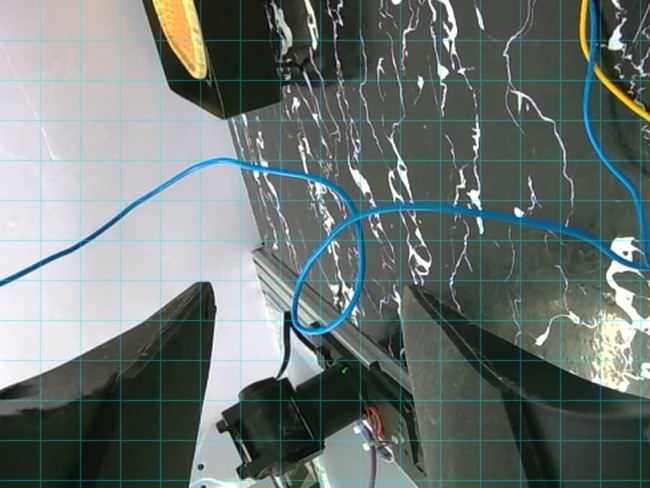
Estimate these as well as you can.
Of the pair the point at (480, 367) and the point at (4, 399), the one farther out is the point at (480, 367).
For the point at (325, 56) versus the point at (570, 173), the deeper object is the point at (325, 56).
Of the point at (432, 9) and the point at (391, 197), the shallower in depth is the point at (432, 9).
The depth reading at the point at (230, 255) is 79 centimeters.
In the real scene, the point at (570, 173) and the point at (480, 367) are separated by 17 centimeters, point to point.
